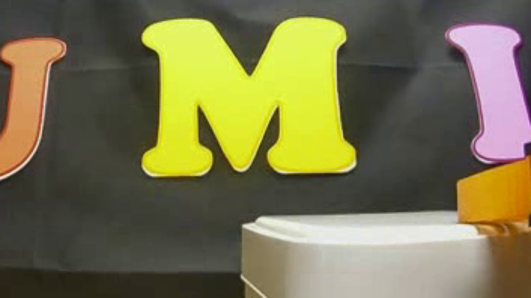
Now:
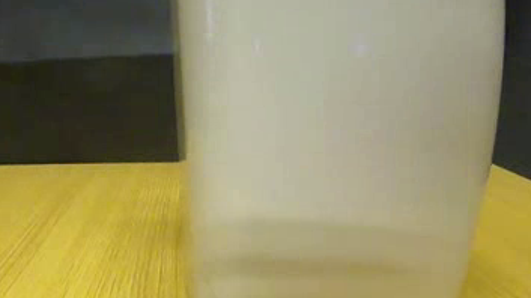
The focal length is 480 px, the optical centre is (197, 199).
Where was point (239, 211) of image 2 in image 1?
out of view
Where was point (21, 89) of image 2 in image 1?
[58, 292]
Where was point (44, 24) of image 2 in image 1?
[81, 226]
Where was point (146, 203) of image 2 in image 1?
out of view
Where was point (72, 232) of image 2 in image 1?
out of view
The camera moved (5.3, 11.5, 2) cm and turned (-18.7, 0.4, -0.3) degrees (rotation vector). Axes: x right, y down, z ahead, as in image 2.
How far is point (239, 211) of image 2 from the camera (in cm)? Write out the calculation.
Same point in image 1: out of view, so can't triangulate
Depth ~ 23.2 cm
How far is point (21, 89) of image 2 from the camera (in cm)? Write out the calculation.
Same point in image 1: (58, 292)
Lens distortion: too large to triangulate
Depth ~ 66.1 cm
